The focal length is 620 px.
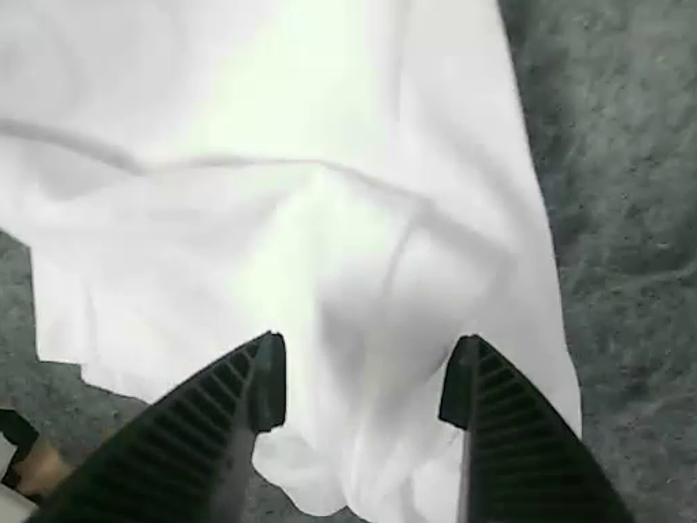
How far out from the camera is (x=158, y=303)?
7.24 inches

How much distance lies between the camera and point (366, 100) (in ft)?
0.503

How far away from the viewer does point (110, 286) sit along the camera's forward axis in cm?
18.3

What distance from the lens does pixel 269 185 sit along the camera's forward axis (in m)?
0.159

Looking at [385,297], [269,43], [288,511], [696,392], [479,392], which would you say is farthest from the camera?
[288,511]

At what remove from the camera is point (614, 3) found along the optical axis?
0.462ft

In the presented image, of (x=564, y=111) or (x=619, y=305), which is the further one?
(x=619, y=305)

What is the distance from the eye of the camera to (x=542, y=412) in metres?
0.105

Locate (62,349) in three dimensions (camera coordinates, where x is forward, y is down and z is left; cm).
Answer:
(20.1, 2.9, 9.4)

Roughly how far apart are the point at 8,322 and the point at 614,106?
7.47 inches

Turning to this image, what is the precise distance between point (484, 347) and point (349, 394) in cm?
7.4

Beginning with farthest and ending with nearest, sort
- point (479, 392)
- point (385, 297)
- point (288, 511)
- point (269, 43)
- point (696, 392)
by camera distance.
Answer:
point (288, 511)
point (696, 392)
point (385, 297)
point (269, 43)
point (479, 392)

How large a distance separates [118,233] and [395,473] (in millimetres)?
115

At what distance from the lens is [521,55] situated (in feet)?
0.484

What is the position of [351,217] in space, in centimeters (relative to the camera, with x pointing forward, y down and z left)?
(16.0, -1.2, -0.1)

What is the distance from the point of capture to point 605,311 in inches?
7.16

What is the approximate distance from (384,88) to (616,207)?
7.0 centimetres

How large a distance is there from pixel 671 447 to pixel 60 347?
0.665 ft

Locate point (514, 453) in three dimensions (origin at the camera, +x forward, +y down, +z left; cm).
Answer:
(9.5, 2.9, -2.5)

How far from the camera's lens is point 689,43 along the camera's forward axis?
144 mm

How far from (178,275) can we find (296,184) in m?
0.047

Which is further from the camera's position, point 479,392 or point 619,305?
point 619,305

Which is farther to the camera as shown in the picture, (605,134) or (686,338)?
(686,338)
